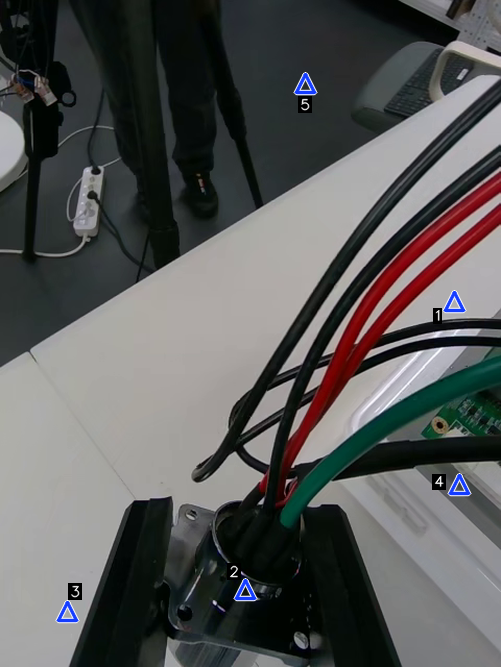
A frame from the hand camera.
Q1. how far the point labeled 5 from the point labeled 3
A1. ~214 cm

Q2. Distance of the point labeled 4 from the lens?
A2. ~21 cm

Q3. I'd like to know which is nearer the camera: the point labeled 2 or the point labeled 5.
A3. The point labeled 2

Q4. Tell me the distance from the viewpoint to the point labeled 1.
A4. ~47 cm

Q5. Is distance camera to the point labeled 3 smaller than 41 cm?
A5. Yes

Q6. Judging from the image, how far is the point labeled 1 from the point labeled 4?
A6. ~31 cm

